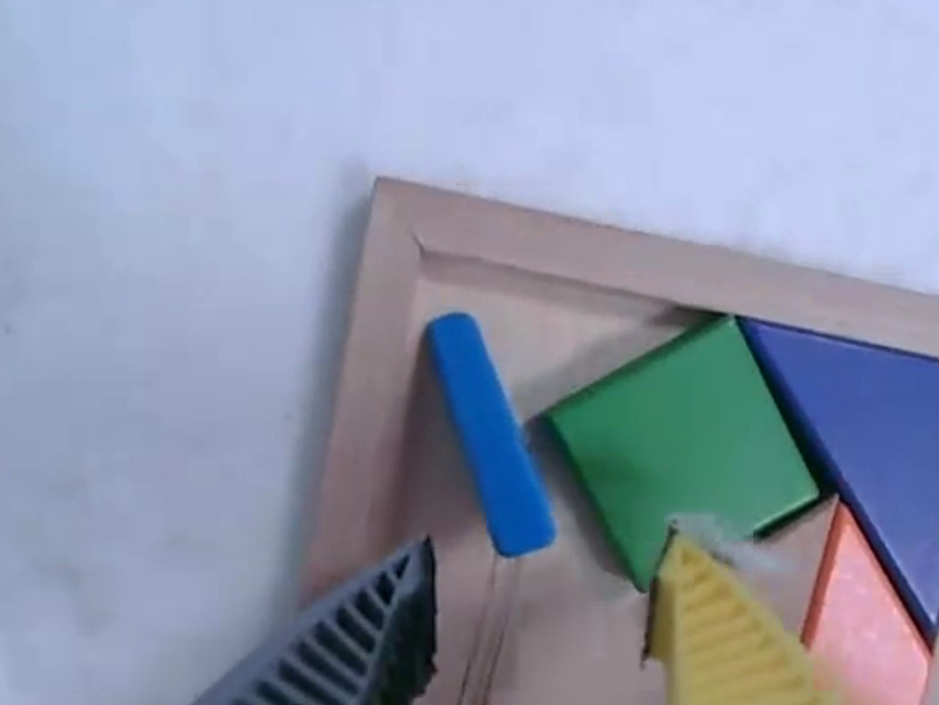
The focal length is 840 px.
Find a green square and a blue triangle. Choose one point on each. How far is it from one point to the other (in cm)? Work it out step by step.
Green square: at (681, 444), depth ≈ 13.9 cm
Blue triangle: at (886, 444), depth ≈ 14.1 cm
Gap across the image ≈ 3.5 cm
Depth gap = 14.1 - 13.9 = 0.2 cm
Straight-line distance = √(gap across the image² + depth gap²) = √(3.5² + 0.2²) = 3.5 cm
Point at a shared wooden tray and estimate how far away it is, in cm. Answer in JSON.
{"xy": [357, 349], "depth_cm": 13.7}
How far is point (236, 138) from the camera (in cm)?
13.9
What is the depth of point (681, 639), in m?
0.106
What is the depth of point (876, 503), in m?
0.141
